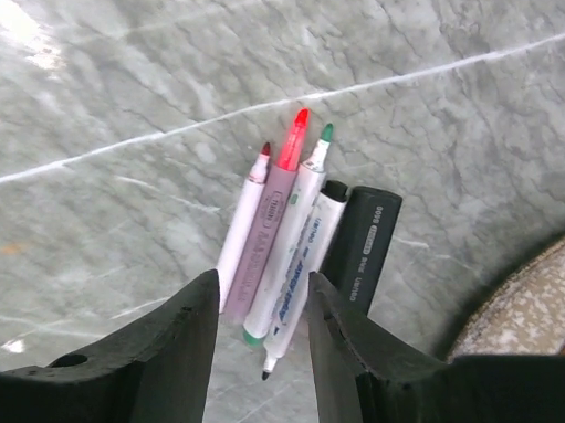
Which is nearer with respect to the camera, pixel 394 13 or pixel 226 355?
pixel 394 13

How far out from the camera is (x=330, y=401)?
0.274 feet

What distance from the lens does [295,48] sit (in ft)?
0.581

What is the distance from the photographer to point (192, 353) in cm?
10.5

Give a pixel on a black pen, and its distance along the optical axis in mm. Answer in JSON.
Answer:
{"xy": [363, 242], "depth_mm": 198}

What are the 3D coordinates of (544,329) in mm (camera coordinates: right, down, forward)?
(146, 66, 240)

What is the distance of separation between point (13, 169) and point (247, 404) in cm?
16.7

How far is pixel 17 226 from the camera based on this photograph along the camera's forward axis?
185 mm

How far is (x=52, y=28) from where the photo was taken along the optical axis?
0.162 metres

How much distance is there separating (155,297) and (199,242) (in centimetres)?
3.6

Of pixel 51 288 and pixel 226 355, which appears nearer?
pixel 51 288

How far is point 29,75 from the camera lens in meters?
0.166

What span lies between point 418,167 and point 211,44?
0.106 m

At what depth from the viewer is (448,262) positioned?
22.4 cm

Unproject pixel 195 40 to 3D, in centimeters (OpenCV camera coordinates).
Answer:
(-3.4, -6.7, 17.1)

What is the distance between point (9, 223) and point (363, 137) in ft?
0.520

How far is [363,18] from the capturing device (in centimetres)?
17.7

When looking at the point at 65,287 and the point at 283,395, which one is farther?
the point at 283,395
